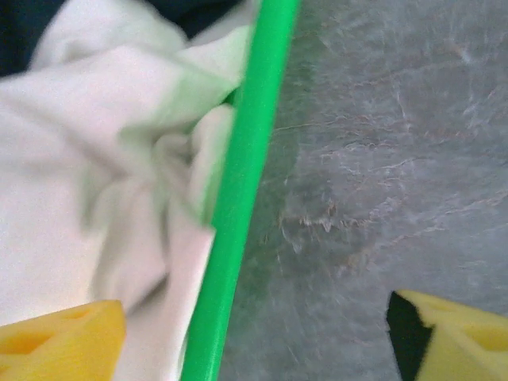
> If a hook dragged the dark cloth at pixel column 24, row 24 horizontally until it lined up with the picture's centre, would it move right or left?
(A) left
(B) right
(B)
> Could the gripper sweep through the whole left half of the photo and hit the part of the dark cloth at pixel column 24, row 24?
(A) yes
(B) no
(A)
